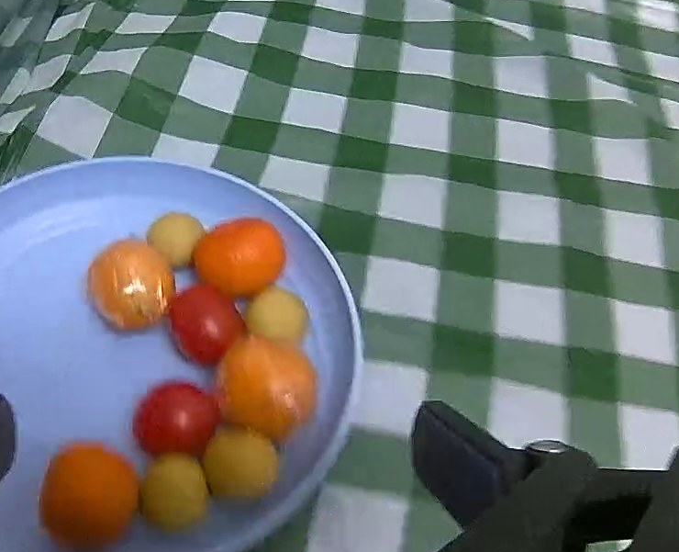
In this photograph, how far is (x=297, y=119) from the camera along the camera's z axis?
1.255 ft

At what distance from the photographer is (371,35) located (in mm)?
431

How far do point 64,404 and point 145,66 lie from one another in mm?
209

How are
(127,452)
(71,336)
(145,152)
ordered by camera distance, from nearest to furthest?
(127,452)
(71,336)
(145,152)

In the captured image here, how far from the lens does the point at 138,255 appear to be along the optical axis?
27.3 cm

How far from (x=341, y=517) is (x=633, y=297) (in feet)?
0.594

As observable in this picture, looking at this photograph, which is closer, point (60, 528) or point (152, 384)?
point (60, 528)

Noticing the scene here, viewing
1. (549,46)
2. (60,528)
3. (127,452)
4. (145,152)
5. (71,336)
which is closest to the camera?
(60,528)

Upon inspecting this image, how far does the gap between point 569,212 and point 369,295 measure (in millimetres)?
124

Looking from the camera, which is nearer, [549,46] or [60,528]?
[60,528]

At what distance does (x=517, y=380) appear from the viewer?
0.941 ft

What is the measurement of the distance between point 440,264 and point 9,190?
8.13 inches

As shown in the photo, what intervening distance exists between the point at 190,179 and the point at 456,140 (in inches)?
6.03

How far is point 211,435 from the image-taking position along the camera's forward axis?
0.783ft

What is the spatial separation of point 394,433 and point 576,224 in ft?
0.515

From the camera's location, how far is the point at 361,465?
0.838 feet

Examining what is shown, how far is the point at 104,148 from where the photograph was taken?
1.124 ft

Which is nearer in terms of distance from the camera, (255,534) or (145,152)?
(255,534)

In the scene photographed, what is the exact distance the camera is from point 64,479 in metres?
0.209

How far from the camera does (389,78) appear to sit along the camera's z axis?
40.8 cm

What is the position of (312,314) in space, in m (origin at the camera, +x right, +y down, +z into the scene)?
(-0.011, 0.016, 0.284)

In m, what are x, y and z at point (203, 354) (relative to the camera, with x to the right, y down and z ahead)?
(-0.053, 0.031, 0.264)

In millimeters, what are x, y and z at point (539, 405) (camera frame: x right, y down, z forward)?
(85, 54, 280)
